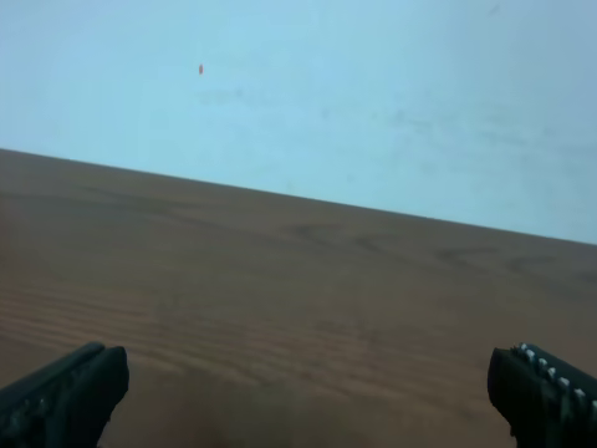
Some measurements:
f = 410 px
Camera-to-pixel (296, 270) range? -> 46.5 centimeters
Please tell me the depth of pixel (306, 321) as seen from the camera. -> 39.2 centimeters
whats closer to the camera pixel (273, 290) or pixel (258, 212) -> pixel (273, 290)
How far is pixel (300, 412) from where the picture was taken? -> 30.6 centimeters
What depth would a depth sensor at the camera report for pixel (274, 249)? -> 49.5 centimeters
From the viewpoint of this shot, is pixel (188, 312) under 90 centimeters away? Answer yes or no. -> yes
